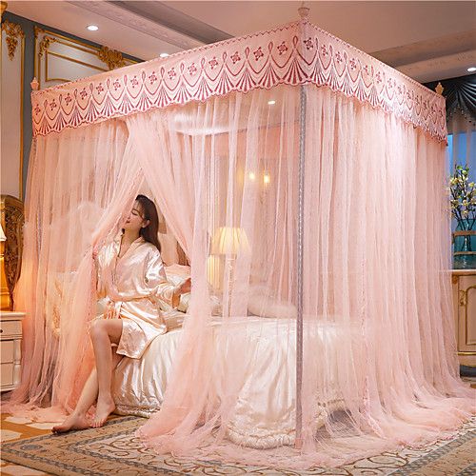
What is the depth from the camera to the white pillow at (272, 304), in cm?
354.3
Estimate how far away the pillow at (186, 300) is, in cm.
400.4
